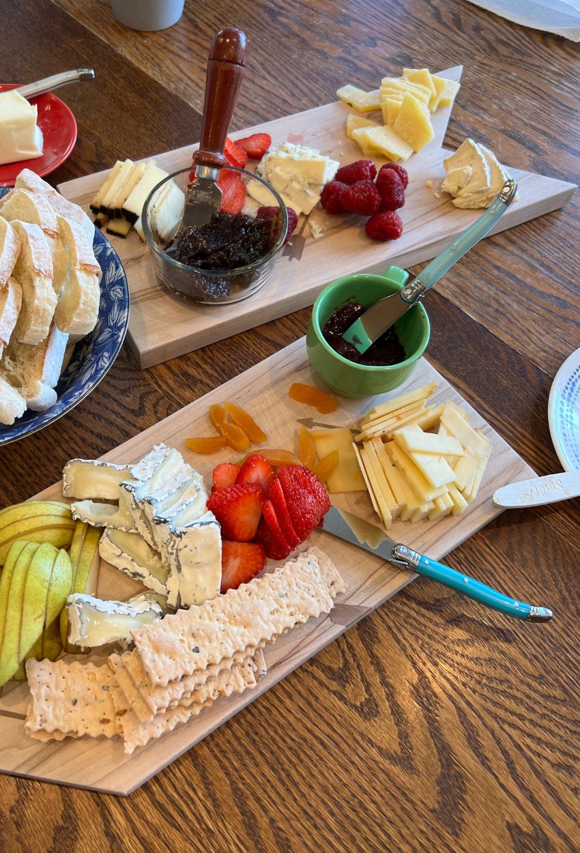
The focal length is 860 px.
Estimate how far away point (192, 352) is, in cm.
64.5
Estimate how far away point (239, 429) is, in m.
0.584
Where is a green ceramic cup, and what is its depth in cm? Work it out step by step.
Pixel: (354, 372)
Edges: (345, 396), (389, 268)
Apparent size = sqrt((389 - 345)^2 + (396 - 268)^2) = 135 px
Physical size: about 9.3 cm
Distance from the camera = focal length * physical size / apparent size = 860 * 9.3 / 135 = 59.2 cm
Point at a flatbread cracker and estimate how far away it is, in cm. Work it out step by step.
Pixel: (237, 618)
Edges: (142, 662), (338, 572)
Apparent size = sqrt((338 - 142)^2 + (662 - 572)^2) = 216 px
Physical size: about 12.4 cm
Distance from the camera = focal length * physical size / apparent size = 860 * 12.4 / 216 = 49.4 cm
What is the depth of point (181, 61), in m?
0.817
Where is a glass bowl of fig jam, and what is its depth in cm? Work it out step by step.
Pixel: (215, 241)
Edges: (149, 246), (285, 235)
Apparent size = sqrt((285 - 149)^2 + (246 - 235)^2) = 136 px
Physical size: about 10.0 cm
Distance from the camera = focal length * physical size / apparent size = 860 * 10.0 / 136 = 63.2 cm
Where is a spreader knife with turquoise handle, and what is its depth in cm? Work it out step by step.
Pixel: (430, 566)
Edges: (324, 517), (546, 621)
Apparent size = sqrt((546 - 324)^2 + (621 - 517)^2) = 245 px
Physical size: about 15.2 cm
Distance from the camera = focal length * physical size / apparent size = 860 * 15.2 / 245 = 53.4 cm
